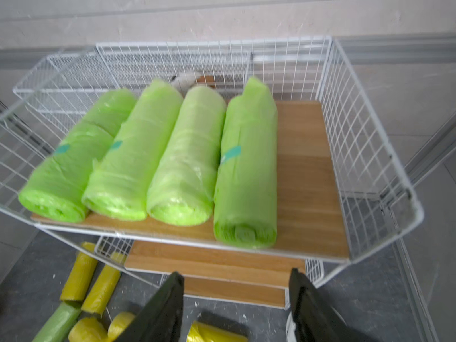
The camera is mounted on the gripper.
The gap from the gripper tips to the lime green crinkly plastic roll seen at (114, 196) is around eleven centimetres.
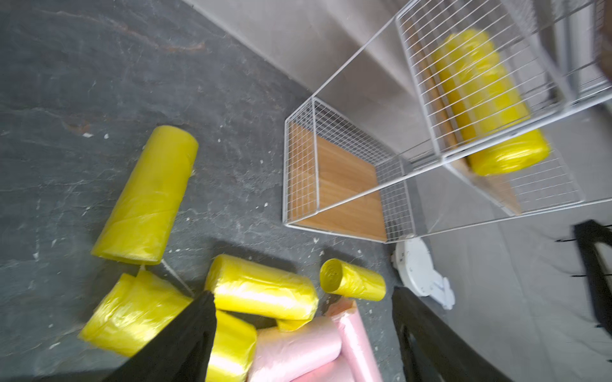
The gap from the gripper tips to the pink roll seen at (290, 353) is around nineteen centimetres.
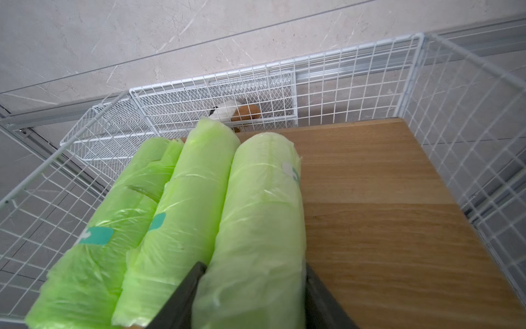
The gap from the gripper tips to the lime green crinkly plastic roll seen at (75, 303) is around nine centimetres.
